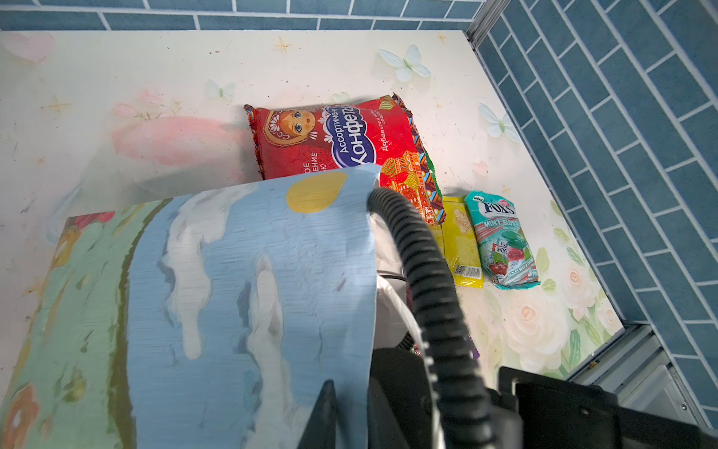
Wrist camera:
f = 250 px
Prompt: Seen from the camera, does reaching the large red packet near x=305, y=141 from its left put the hand between the green packet near x=507, y=257 and the large red packet near x=305, y=141?
Response: no

Prompt: If the green packet near x=507, y=257 got shoved away from the large red packet near x=305, y=141, would it move to the right from the camera's view?
Response: yes

